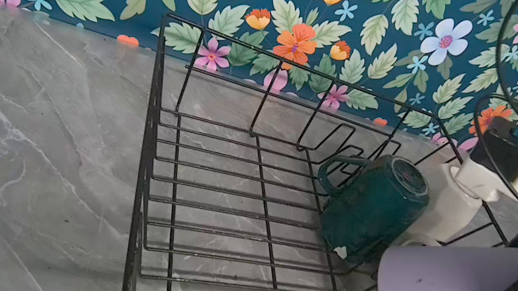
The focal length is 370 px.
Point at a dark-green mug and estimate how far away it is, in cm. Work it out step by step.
Location: (369, 210)
Endpoints: (322, 210), (426, 206)
Span in pixels = √((426 - 322)² + (210 - 206)²) = 104 px
Physical span ≈ 11.8 cm
Depth = focal length · physical span / span in pixels = 370 · 11.8 / 104 = 42.0 cm
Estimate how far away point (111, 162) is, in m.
0.416
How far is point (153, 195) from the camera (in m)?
0.414
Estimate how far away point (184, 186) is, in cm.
43.8
